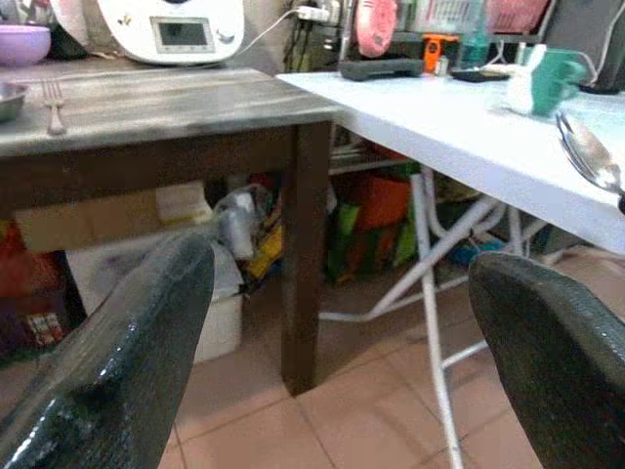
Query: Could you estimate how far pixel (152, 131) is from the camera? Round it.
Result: Approx. 49 centimetres
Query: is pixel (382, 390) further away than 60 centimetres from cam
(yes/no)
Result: Yes
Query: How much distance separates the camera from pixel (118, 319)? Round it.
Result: Approx. 6 centimetres
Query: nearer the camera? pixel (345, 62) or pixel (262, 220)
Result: Pixel (345, 62)
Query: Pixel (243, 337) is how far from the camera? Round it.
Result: Approx. 114 centimetres
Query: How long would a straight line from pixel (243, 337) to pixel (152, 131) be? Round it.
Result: Approx. 78 centimetres
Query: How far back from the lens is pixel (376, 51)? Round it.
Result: Approx. 91 centimetres
